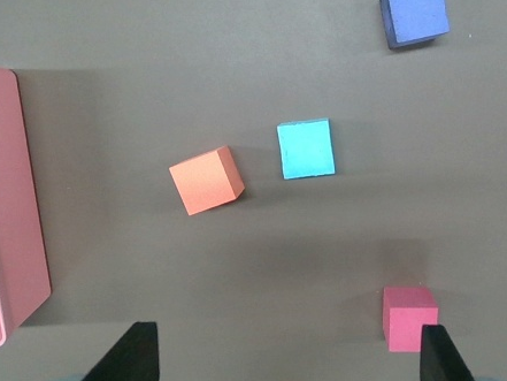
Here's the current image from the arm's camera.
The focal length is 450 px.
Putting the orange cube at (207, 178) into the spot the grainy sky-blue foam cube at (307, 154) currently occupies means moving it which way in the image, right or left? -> Right
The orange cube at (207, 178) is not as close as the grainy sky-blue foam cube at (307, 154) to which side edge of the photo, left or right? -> Right
